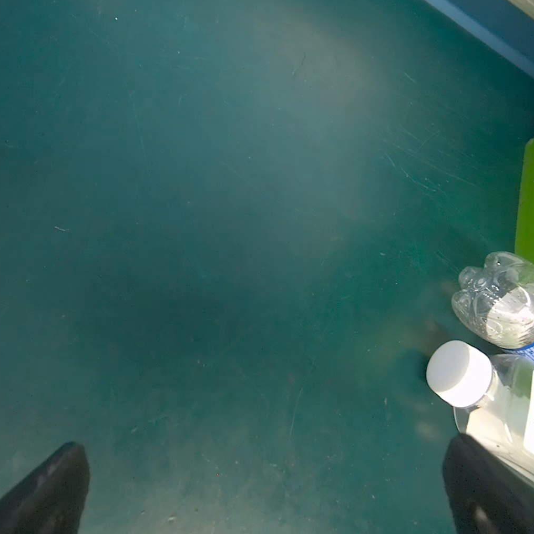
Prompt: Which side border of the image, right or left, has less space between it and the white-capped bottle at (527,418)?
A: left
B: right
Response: B

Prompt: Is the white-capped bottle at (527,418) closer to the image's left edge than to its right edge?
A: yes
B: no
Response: B

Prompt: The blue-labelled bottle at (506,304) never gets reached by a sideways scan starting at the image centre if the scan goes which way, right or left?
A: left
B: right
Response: A

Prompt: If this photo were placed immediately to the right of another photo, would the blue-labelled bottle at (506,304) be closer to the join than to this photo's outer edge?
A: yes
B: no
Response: B

